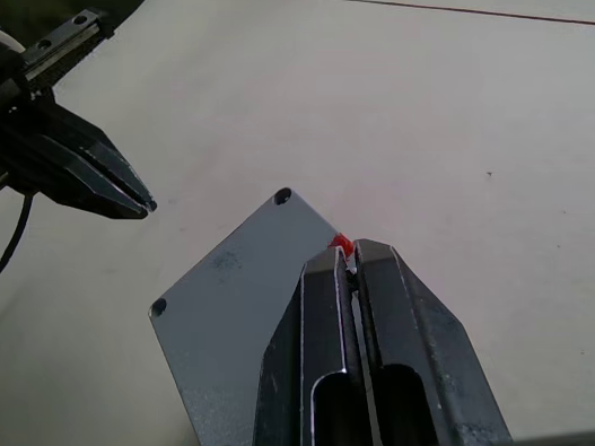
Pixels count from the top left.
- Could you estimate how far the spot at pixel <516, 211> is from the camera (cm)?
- Approx. 18.1 cm.
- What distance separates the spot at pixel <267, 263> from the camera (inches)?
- Approx. 5.8 in.
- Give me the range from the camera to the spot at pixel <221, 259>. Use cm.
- Approx. 15.7 cm.
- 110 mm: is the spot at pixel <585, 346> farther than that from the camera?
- Yes.
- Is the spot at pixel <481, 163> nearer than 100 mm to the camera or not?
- No.
